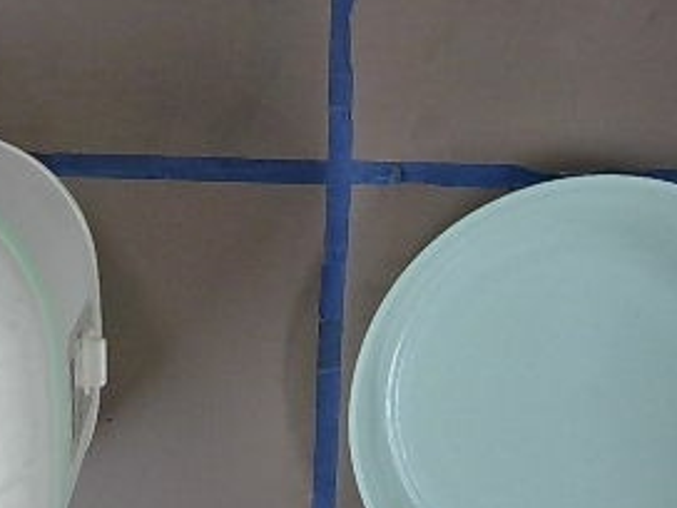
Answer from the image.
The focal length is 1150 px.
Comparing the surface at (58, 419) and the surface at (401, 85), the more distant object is the surface at (401, 85).
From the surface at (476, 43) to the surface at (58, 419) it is 24 centimeters.
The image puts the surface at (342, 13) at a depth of 46 centimeters.
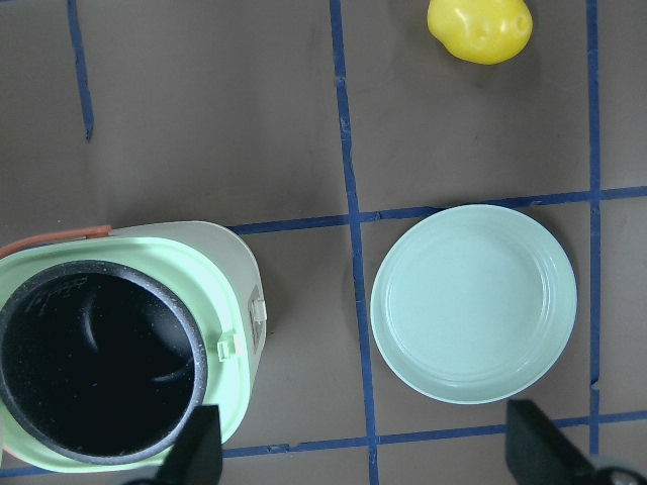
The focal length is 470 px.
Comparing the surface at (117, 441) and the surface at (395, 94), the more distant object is the surface at (395, 94).
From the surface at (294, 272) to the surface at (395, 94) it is 20 centimeters.
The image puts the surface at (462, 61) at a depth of 44 centimeters.
